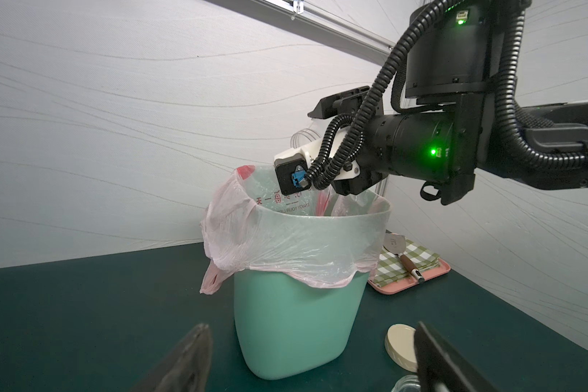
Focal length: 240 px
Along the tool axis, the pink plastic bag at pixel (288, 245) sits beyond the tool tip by 15.5 cm.
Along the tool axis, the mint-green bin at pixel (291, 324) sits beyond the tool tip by 15.3 cm.
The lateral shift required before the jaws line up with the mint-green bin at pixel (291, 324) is 2.7 cm to the left.
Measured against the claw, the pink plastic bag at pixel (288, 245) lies left.
